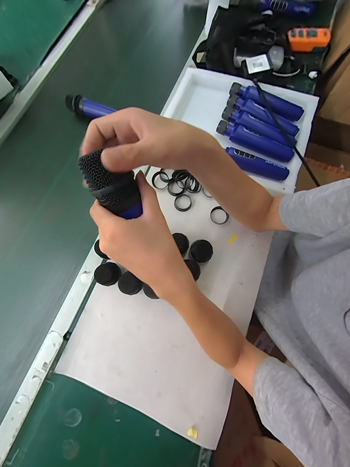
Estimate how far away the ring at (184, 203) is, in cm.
42.6
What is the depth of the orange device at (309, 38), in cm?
50.6
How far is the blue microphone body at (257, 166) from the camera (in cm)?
39.8
